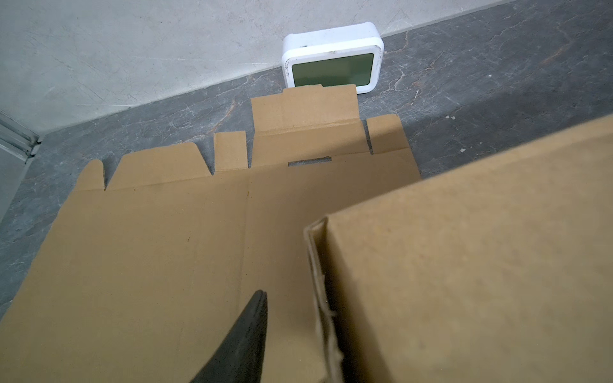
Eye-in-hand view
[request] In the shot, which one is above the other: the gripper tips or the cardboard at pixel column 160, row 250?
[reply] The cardboard at pixel column 160, row 250.
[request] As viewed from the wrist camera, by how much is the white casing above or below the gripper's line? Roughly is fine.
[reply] Up by 115 millimetres.
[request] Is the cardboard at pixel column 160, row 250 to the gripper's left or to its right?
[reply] Left.
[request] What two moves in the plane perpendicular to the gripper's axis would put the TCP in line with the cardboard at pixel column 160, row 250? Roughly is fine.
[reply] Left by 164 millimetres, down by 89 millimetres.
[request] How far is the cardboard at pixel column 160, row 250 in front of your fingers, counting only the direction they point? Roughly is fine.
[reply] 127 millimetres.
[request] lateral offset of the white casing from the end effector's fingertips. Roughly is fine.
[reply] Right by 62 millimetres.
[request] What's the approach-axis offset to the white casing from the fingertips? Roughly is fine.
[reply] 257 millimetres.
